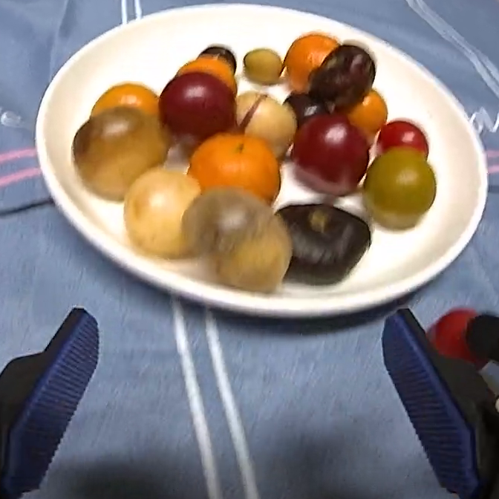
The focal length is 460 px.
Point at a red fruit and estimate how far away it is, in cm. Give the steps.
Position in the image: (331, 152)
Endpoints: (293, 144), (368, 163)
Size in pixels = sqrt((368 - 293)^2 + (163 - 144)^2) = 77 px
Physical size: about 3.9 cm
Distance from the camera = focal length * physical size / size in pixels = 460 * 3.9 / 77 = 23.3 cm
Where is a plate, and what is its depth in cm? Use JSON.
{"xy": [145, 51], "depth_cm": 30.1}
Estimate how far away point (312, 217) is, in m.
0.20
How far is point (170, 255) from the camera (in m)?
0.19
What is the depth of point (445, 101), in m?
0.28
